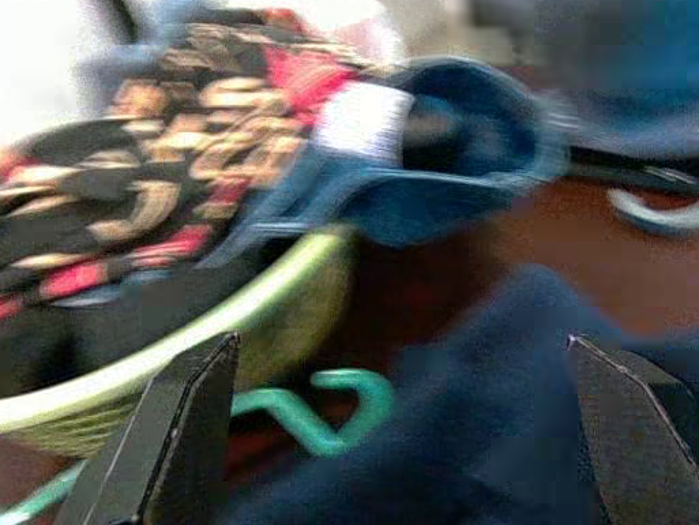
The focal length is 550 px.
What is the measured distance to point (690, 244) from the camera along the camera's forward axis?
28.1cm

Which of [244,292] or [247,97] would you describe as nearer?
[244,292]

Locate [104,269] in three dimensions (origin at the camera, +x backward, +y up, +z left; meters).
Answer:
(-0.227, -0.003, 0.100)

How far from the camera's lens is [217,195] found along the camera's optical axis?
25.5 cm

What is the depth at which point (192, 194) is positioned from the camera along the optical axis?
0.855ft

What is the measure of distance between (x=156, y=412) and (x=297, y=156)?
7.02 inches

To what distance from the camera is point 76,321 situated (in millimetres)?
211

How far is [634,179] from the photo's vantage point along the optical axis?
33.2 cm

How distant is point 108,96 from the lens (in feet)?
1.091

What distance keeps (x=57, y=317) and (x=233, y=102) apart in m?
0.138

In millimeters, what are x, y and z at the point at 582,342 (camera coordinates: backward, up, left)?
(-104, -15, -44)

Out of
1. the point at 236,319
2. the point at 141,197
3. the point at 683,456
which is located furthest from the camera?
the point at 141,197

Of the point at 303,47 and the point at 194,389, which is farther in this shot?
the point at 303,47

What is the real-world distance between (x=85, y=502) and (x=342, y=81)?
9.72 inches

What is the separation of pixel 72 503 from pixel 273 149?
0.207m

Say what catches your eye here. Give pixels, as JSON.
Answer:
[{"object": "dark garment", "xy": [496, 409]}]

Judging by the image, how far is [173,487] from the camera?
0.238ft

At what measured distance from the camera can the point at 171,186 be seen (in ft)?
0.872
